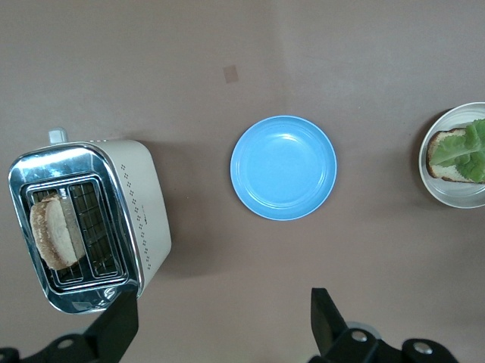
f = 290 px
- What is the lateral distance, with direction, from the gripper tips to the plate at x=283, y=160? Round it. Tell me briefly.
- Around 8 centimetres right.
- Check the wrist cam and decide if the hand goes up or down to aim at the plate at x=283, y=160. Tell me briefly.
- Up, toward the plate at x=283, y=160.
- How far must you still advance to be level with the plate at x=283, y=160? Round it. Answer in a sentence.
- It's 41 centimetres.
